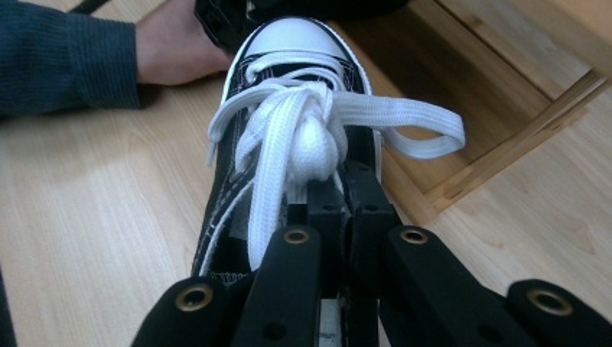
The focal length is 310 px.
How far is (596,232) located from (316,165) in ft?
1.021

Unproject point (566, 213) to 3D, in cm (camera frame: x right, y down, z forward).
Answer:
(23.3, 3.6, 27.7)

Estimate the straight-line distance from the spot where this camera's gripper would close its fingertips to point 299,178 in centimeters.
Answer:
2.1

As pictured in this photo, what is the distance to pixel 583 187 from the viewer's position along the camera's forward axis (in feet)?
0.947

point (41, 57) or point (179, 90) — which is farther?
point (179, 90)

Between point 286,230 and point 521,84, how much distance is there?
0.365 metres

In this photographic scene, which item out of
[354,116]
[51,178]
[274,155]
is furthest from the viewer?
[51,178]

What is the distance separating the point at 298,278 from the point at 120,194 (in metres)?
0.266

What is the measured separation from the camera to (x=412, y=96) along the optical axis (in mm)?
324

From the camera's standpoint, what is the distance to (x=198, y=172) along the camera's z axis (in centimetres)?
28.4

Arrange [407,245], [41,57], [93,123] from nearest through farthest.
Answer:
1. [407,245]
2. [41,57]
3. [93,123]

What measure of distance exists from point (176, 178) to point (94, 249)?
0.084 m

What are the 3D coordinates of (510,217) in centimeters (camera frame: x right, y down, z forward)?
(18.0, 3.9, 27.4)

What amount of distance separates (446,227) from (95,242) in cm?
29.2

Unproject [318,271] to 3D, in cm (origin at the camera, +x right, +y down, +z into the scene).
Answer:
(0.3, 1.9, 6.2)

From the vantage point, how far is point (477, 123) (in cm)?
31.0

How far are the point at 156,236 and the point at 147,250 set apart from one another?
13mm

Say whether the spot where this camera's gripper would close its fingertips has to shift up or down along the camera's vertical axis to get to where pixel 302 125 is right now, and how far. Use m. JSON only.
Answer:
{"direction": "up", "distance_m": 0.021}

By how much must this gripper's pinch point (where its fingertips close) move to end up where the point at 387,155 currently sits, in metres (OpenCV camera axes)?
(0.066, -0.022, 0.172)

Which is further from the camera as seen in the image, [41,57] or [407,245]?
[41,57]

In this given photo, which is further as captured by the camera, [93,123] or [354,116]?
[93,123]

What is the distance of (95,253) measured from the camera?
0.821ft

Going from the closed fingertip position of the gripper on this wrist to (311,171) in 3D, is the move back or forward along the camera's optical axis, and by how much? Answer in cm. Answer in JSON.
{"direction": "back", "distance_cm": 1.9}

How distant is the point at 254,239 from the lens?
0.298 feet

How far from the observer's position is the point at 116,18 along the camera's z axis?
36.5cm

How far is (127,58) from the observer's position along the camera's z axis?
256 mm

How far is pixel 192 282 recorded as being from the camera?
0.198 ft
